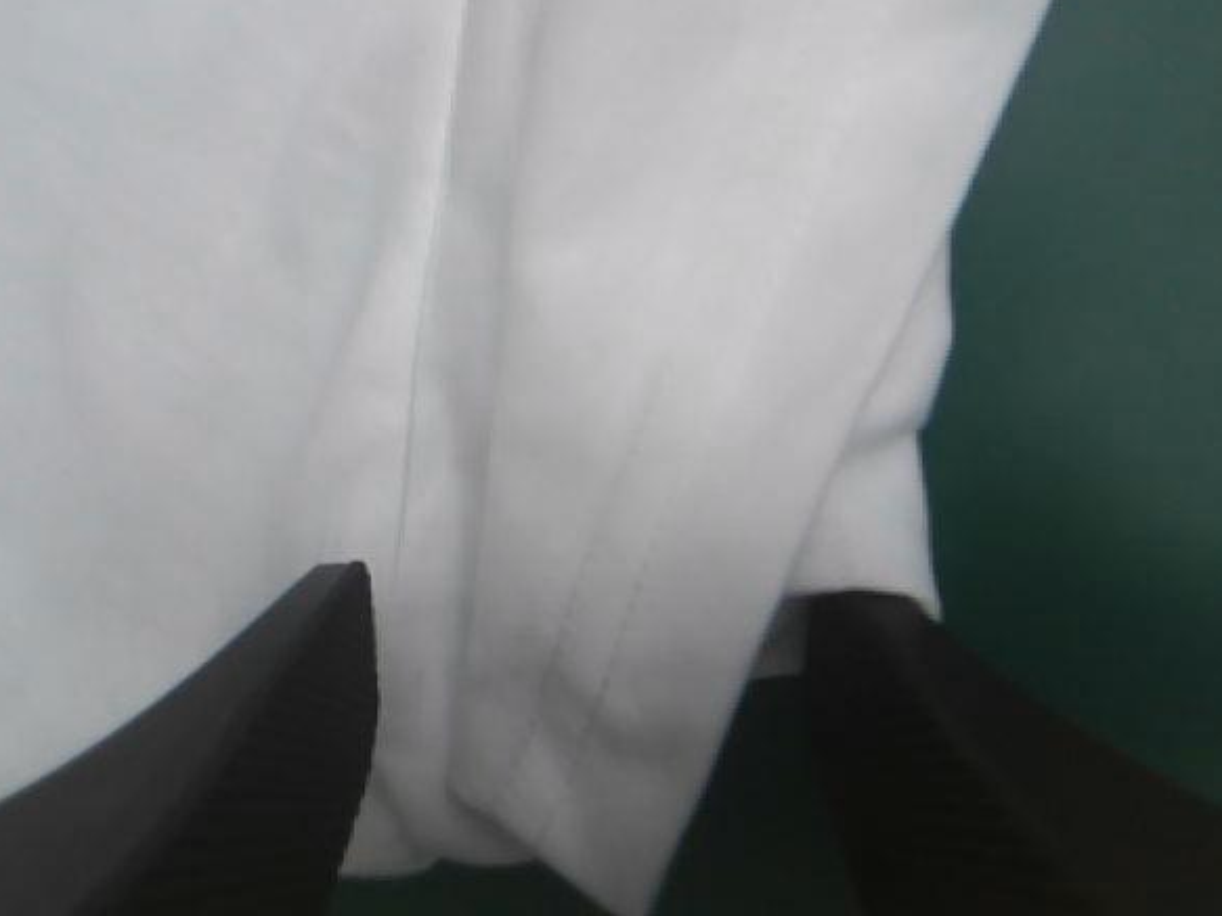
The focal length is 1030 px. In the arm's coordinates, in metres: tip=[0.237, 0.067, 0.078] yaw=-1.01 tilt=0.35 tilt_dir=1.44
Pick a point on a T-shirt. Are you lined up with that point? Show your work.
T-shirt: pixel (598, 437)
Where the gripper would land: (585, 636)
Error right in the image: about 0.003 m
Error up in the image: about 0.025 m
Image right, in the arm's axes = (cos(yaw), sin(yaw)) = (cos(-1.01), sin(-1.01)) = (0.532, -0.847)
Image up, in the arm's axes = (-sin(yaw), cos(yaw)) = (0.847, 0.532)
Move = error right * image right + error up * image up = 0.003 * (0.532, -0.847) + 0.025 * (0.847, 0.532) = (0.023, 0.011) m
Target = tip + move = (0.237, 0.067) + (0.023, 0.011) = (0.260, 0.078) m
Distance to move = sqrt(0.023^2 + 0.011^2) = 0.025 m
Lined up (within 0.02 m)? 0.025 >= 0.02, so no
